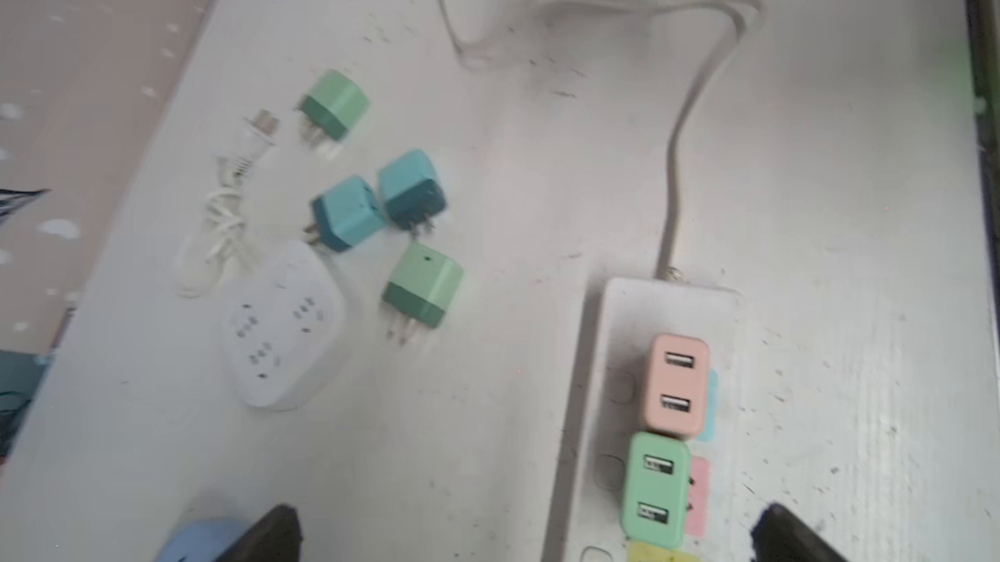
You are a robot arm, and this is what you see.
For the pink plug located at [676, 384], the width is 2.8 cm.
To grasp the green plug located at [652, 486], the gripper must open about 2.6 cm.
